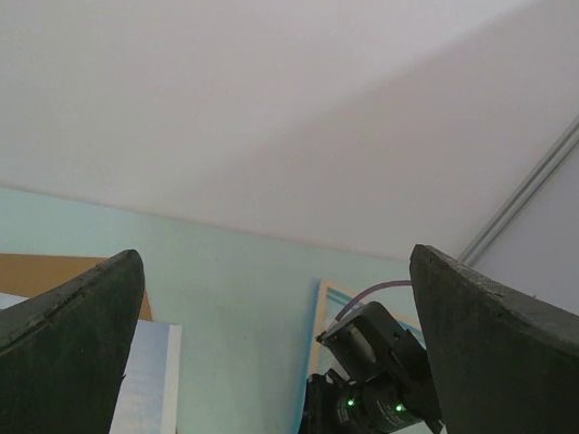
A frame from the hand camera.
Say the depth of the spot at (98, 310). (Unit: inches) 4.4in
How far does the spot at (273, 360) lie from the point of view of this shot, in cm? 68.4cm
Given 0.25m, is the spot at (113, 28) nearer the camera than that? no
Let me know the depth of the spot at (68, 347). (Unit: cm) 9.7cm
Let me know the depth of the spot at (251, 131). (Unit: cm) 76.3cm
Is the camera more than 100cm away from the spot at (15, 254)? no
